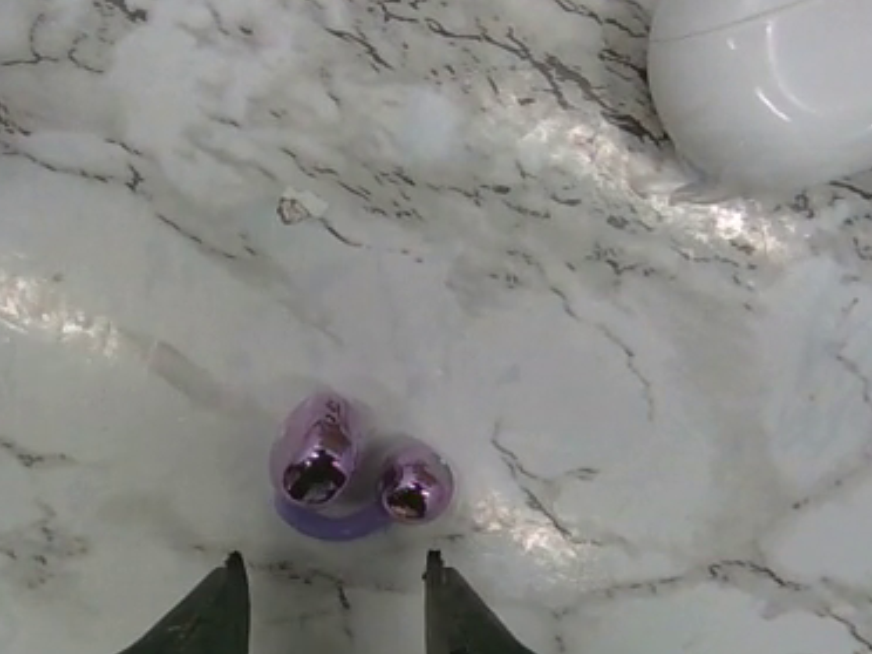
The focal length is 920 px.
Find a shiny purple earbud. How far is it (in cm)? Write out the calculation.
Position in the image: (315, 455)
Endpoints: (277, 440), (423, 521)
Apparent span = sqrt((423 - 277)^2 + (521 - 440)^2) = 167 px
Physical span: about 2.8 cm
Depth = focal length * physical span / apparent span = 920 * 2.8 / 167 = 15.4 cm
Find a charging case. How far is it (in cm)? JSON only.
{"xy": [838, 38], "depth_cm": 11.5}
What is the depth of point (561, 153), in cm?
14.1
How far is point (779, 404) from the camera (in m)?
0.16
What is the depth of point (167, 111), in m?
0.14
